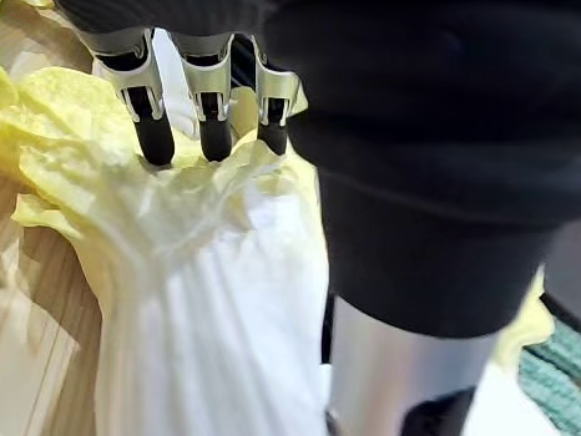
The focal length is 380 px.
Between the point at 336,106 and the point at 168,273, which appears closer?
the point at 336,106

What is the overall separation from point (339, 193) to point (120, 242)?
12.1 centimetres

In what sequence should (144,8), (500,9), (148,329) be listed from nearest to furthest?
(500,9) < (144,8) < (148,329)

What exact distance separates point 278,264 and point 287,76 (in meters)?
0.08

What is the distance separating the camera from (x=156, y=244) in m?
0.15

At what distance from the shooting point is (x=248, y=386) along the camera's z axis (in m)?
0.11

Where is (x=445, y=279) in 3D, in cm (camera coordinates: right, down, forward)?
(2.3, 0.9, 5.6)

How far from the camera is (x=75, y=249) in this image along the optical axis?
6.25 inches

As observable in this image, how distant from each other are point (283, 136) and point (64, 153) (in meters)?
0.10

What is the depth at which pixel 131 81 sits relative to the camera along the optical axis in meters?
0.14

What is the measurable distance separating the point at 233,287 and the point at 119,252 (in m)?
0.05

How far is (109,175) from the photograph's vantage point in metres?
0.17

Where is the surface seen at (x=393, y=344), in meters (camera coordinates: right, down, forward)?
(0.017, 0.021, 0.064)

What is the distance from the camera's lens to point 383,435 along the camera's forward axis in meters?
0.07

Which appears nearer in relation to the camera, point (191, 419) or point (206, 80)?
point (191, 419)

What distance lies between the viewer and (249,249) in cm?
15.1

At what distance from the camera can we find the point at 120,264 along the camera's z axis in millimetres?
146

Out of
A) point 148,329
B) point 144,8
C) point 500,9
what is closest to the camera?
point 500,9

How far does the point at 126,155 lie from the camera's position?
0.17m

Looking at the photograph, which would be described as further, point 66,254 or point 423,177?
point 66,254

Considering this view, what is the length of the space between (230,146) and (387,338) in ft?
0.49

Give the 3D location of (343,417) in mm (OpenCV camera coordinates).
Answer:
(10, 40, 77)

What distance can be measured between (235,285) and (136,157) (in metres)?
0.08
